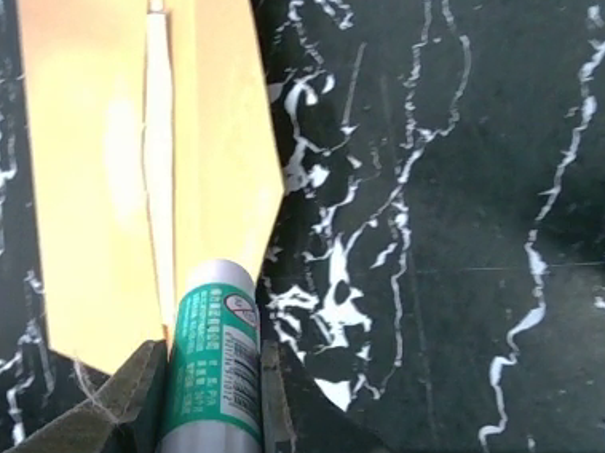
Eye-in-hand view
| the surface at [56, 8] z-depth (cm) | 30 |
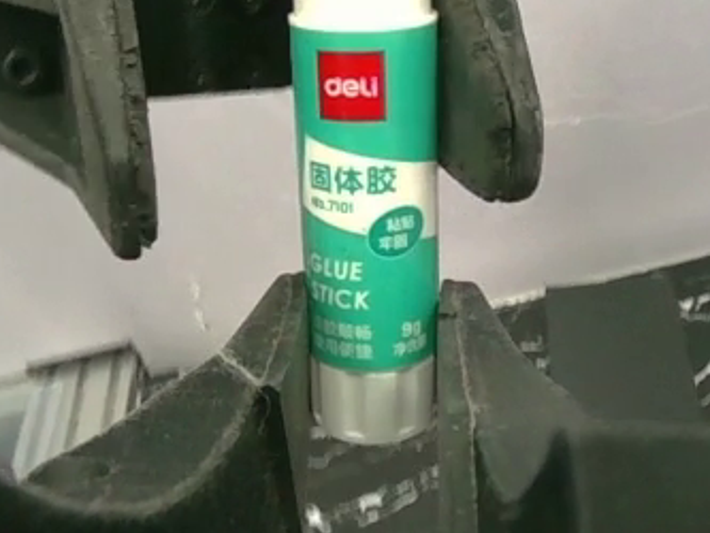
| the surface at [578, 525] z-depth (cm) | 4 |
